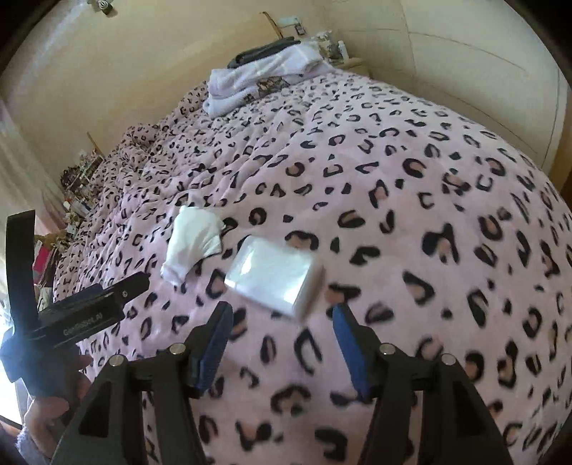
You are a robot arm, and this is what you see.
What's the range from the camera to the flat rectangular packet located at column 274, row 277?
20.1 centimeters
From the viewpoint of this shot, is the crumpled white sock located at column 193, row 243 under 10 centimeters away? Write 1 for yes and 0 for no.
0
Estimate the camera's range to the spot at pixel column 379, row 175.
25.3 centimeters
